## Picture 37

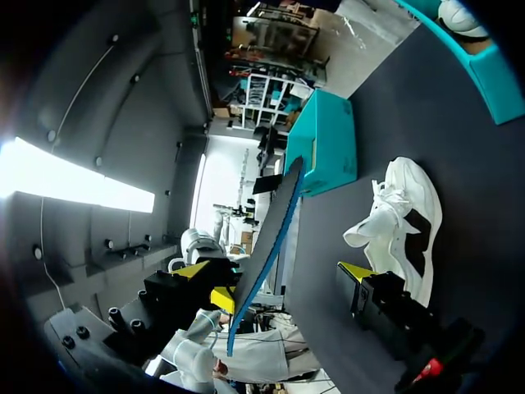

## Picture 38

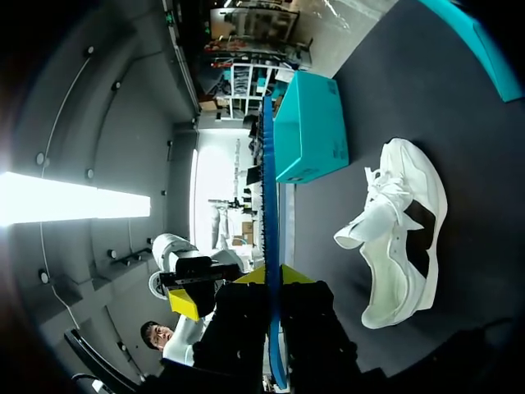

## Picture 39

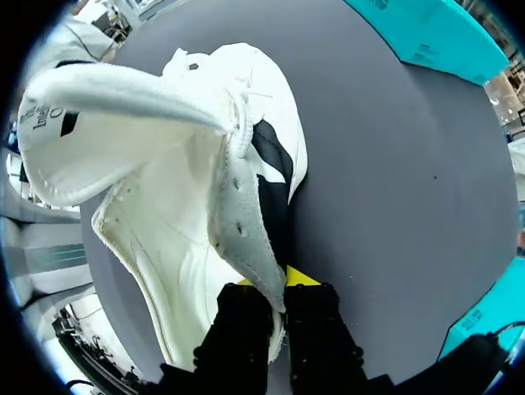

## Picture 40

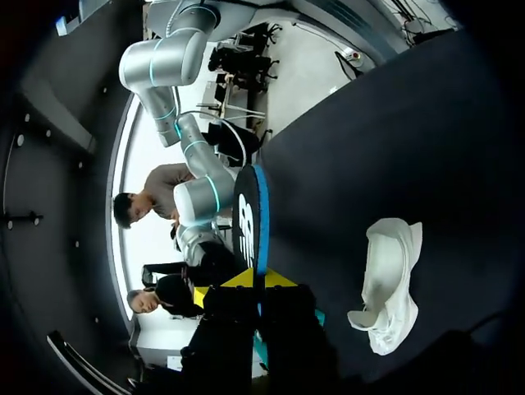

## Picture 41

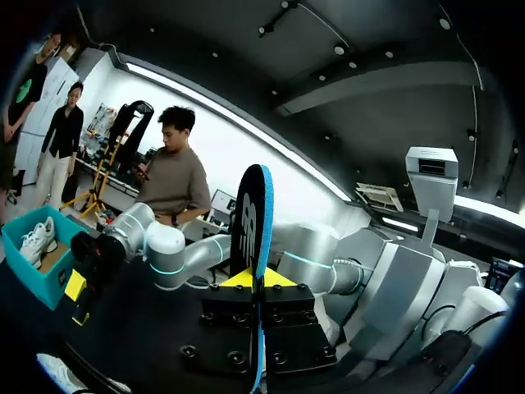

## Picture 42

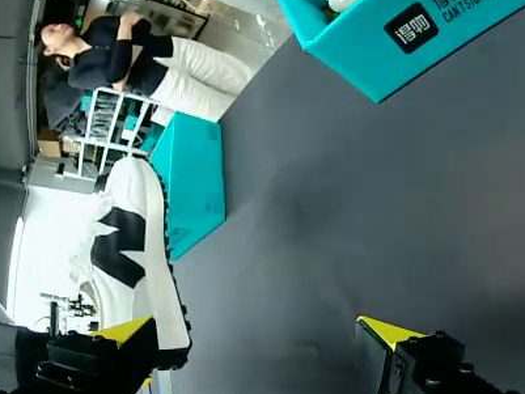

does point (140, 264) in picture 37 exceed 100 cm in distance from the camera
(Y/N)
Y
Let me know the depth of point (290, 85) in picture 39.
It's 17 cm away.
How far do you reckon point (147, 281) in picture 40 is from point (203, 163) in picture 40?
Close to 214 cm.
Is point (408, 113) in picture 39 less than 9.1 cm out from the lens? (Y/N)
N
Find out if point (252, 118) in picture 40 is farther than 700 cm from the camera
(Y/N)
N
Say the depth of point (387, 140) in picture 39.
I'd estimate 15 cm.
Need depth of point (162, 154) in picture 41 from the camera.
I'd say 102 cm.
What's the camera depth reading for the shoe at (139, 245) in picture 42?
Around 27 cm.
